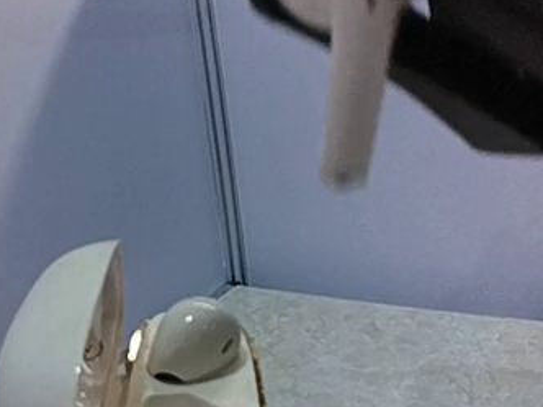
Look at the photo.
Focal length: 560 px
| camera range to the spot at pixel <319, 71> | 92 cm |
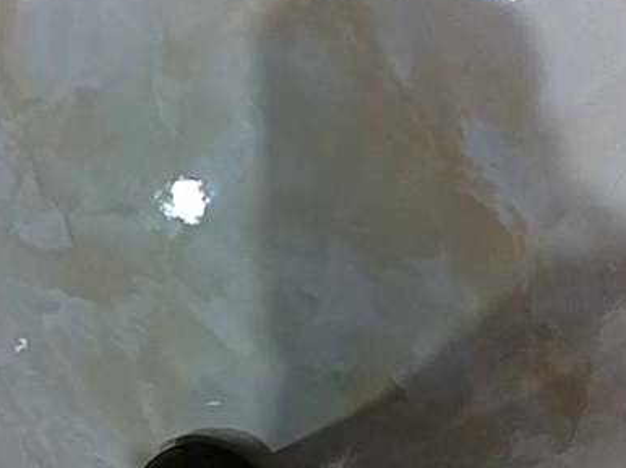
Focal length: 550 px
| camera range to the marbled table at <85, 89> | 8 cm |
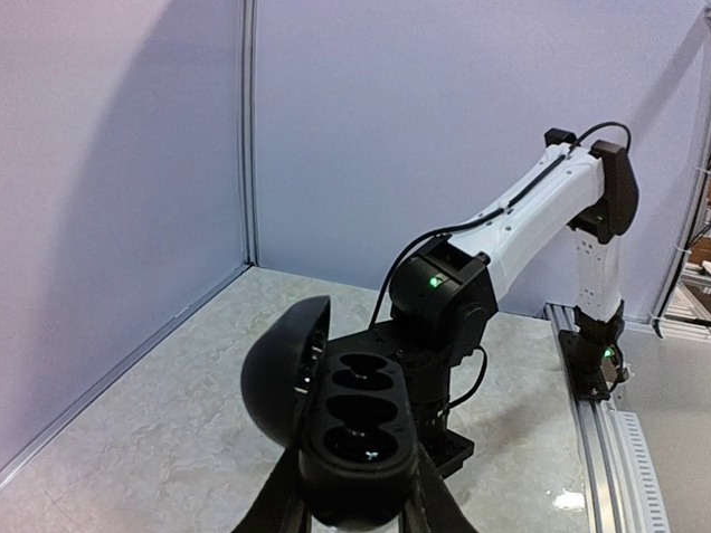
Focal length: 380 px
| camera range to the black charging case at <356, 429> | 7 cm |
